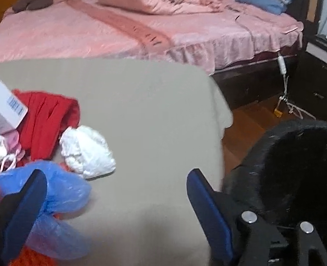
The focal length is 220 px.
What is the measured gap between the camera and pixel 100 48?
2.154 ft

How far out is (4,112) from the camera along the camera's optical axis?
180mm

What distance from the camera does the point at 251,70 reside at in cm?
109.1

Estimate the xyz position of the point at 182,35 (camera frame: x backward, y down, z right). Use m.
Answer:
(-0.817, -0.384, 0.090)

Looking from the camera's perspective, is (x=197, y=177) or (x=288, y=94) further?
(x=288, y=94)

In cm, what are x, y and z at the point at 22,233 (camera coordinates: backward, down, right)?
(-7.0, 4.3, -5.5)

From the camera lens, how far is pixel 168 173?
0.230m

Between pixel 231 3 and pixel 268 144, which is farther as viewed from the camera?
pixel 231 3

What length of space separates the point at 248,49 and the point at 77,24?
0.844 m

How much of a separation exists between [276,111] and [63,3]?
1786mm

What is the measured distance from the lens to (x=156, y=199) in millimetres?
205

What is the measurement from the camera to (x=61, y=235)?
0.136 metres

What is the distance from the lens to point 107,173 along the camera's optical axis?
0.725 feet

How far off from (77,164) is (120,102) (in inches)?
5.64

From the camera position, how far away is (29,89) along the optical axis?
328 millimetres

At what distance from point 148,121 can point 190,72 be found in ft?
0.550

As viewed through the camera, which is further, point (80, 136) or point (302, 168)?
point (302, 168)
